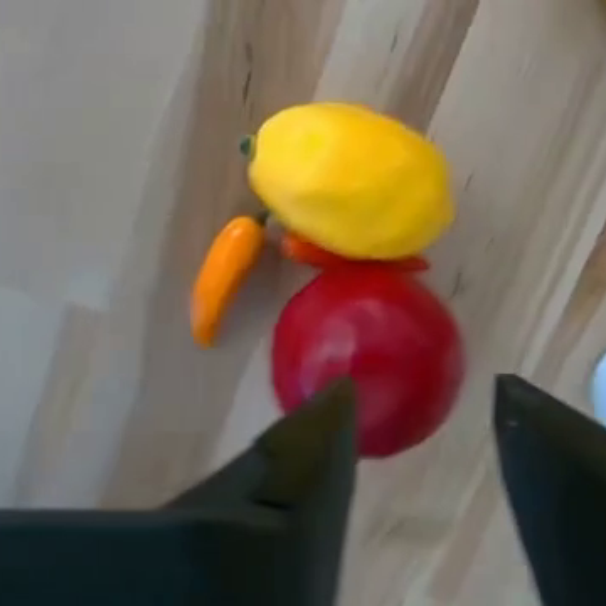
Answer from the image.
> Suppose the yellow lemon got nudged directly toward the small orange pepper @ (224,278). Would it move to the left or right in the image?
Left.
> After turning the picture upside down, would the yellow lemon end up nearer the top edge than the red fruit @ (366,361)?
No.
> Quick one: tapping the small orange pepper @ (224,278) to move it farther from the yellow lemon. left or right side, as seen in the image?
Right.
